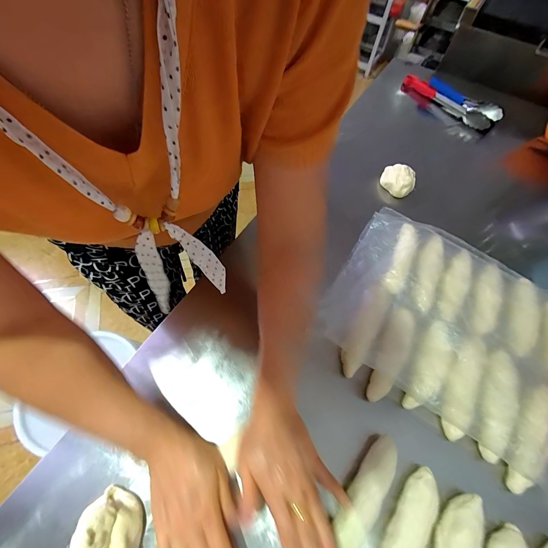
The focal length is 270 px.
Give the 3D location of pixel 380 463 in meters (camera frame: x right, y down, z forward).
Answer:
(0.134, 0.238, 0.337)

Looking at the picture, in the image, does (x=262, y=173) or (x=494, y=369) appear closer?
(x=262, y=173)

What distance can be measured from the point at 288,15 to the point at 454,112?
831 millimetres

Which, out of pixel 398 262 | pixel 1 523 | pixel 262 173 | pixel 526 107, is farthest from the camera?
pixel 526 107

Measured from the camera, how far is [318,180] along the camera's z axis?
0.263m

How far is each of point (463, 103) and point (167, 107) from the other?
0.916m

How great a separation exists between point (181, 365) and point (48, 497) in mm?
198

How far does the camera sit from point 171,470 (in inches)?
11.89

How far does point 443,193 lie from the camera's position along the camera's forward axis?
2.529ft

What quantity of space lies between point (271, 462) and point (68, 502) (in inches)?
9.66

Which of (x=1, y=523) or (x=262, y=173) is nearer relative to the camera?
(x=262, y=173)

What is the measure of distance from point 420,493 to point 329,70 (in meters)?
0.457

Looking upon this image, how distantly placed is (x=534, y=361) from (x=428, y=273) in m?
0.200

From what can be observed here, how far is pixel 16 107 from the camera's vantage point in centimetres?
14.9

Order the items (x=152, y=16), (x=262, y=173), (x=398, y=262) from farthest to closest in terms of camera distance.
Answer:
(x=398, y=262), (x=262, y=173), (x=152, y=16)

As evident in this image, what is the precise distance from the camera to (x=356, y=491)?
33.1 centimetres

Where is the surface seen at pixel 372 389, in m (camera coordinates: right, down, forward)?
(0.142, 0.167, 0.388)

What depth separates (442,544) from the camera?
1.019 feet

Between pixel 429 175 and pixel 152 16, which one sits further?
pixel 429 175

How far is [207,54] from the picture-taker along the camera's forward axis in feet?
0.554

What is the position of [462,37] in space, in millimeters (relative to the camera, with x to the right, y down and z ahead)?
(590, -740, 839)

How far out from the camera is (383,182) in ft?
1.999

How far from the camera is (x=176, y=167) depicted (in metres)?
0.199
